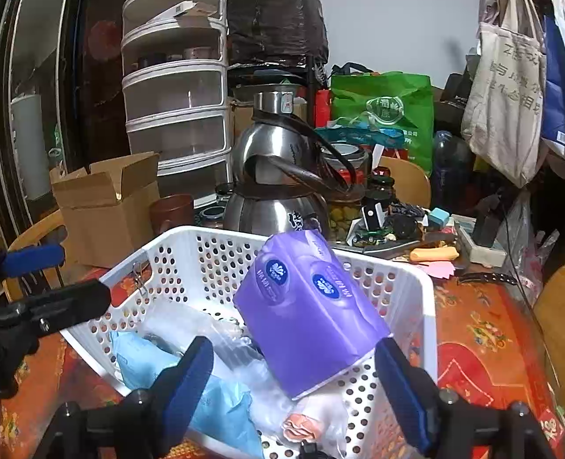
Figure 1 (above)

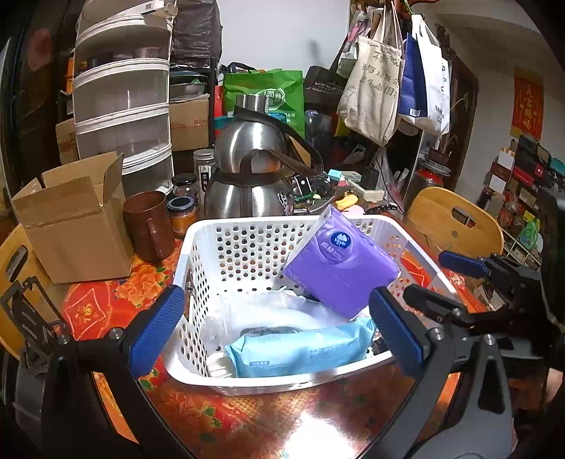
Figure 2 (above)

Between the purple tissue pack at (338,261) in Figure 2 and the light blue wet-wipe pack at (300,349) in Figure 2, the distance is 11.3 cm.
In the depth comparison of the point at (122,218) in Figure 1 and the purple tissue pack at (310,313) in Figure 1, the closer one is the purple tissue pack at (310,313) in Figure 1.
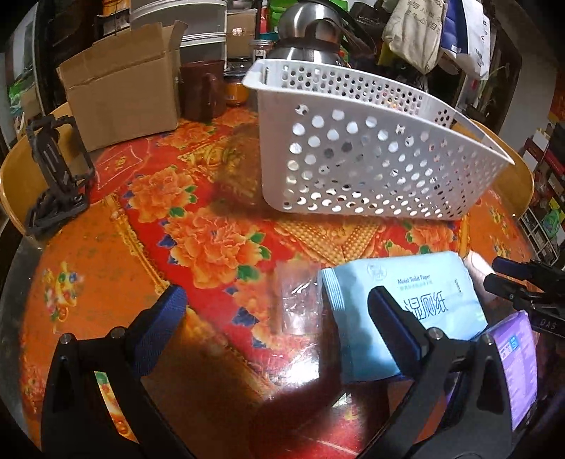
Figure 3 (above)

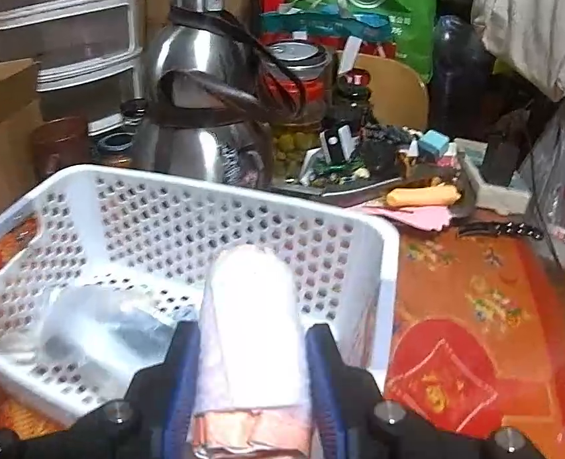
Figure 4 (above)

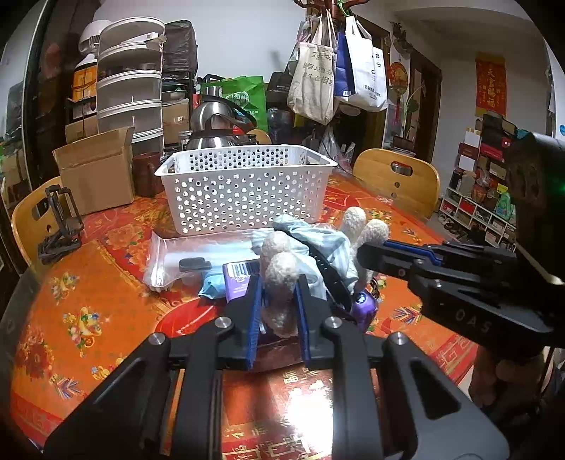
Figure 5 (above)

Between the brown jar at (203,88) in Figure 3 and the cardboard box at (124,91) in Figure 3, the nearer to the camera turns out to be the cardboard box.
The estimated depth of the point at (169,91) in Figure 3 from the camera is 27.0 cm.
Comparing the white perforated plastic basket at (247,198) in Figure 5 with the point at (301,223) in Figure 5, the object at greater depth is the white perforated plastic basket at (247,198) in Figure 5.
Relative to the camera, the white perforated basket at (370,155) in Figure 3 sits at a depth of 14.1 cm.
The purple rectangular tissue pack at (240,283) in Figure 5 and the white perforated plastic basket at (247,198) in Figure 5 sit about 18.2 cm from each other.
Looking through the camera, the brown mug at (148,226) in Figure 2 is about 31.7 cm away.
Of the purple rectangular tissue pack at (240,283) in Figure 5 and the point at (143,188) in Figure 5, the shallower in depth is the purple rectangular tissue pack at (240,283) in Figure 5.
